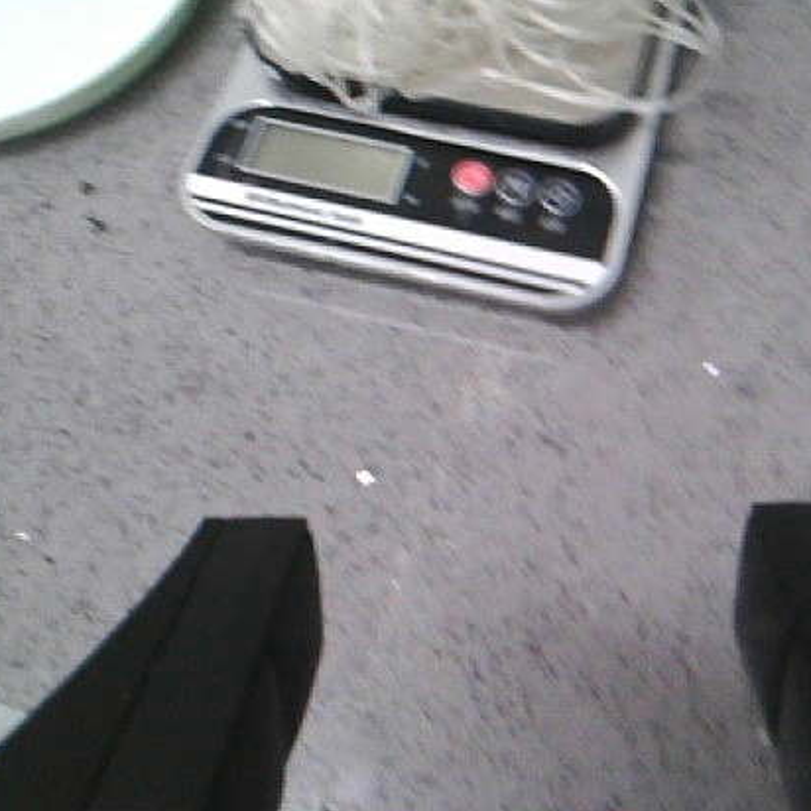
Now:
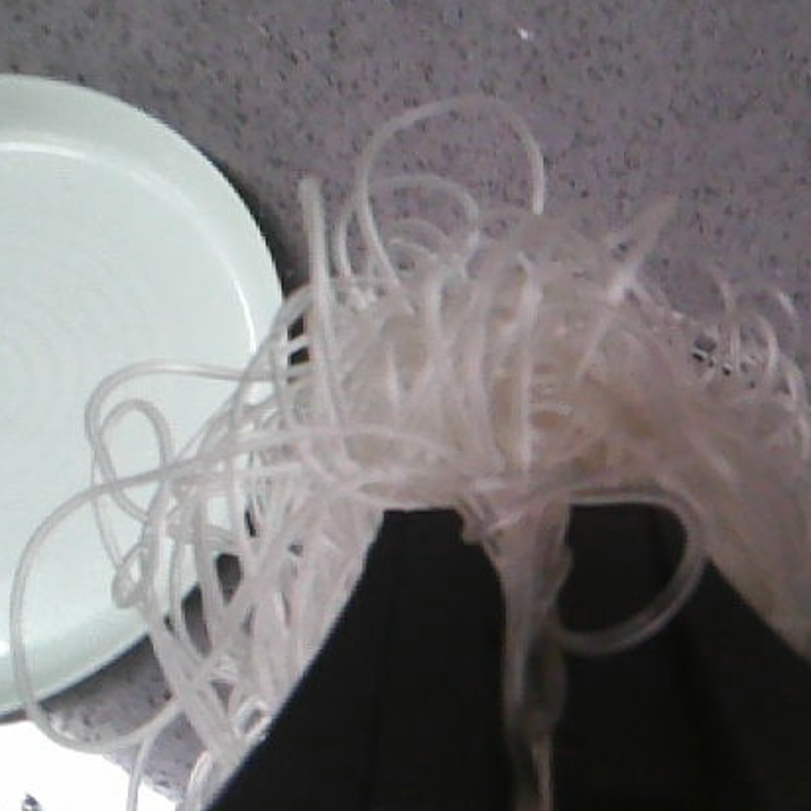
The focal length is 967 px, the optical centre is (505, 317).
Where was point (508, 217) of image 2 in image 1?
out of view
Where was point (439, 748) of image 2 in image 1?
on the gripper
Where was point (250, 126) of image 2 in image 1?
out of view
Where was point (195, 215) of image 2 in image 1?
out of view
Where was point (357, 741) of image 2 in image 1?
on the gripper
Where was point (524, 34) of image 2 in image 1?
out of view
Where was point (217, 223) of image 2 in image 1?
out of view
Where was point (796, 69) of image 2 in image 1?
out of view
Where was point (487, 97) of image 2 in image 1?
out of view
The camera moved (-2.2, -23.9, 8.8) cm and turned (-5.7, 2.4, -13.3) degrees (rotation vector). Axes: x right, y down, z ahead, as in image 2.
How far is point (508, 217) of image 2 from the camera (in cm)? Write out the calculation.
In image 1: out of view, so can't triangulate
Estimated depth: about 31.8 cm
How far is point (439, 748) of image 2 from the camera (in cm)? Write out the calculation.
In image 1: it moves with the camera, so can't triangulate
Estimated depth: about 7.6 cm
